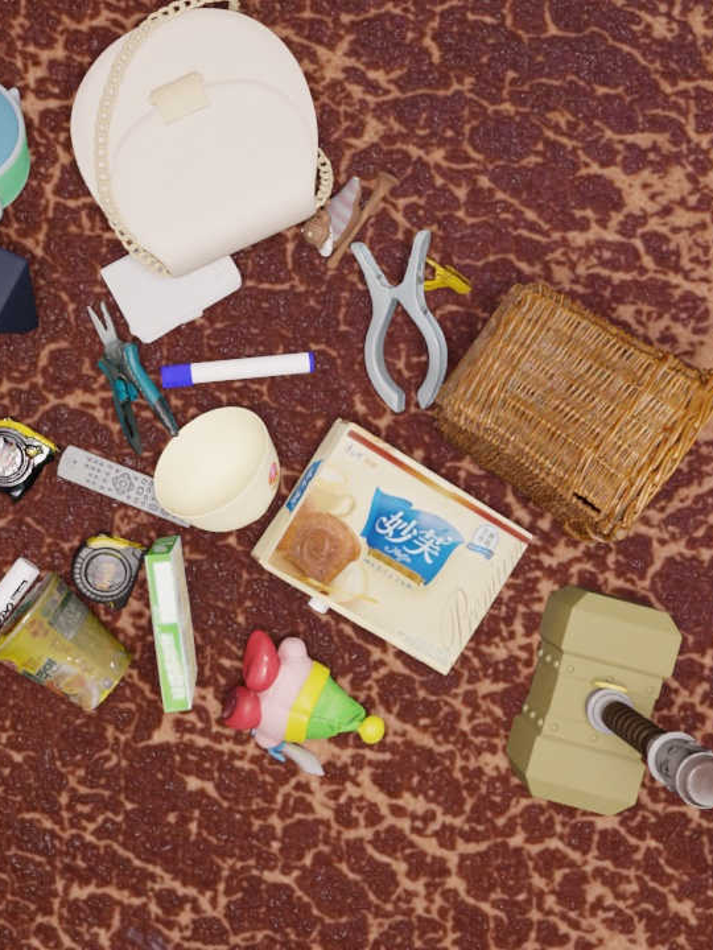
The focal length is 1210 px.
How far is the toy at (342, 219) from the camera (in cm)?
112.0
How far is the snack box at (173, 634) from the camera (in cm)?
107.0
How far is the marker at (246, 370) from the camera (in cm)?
113.6
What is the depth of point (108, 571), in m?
1.117
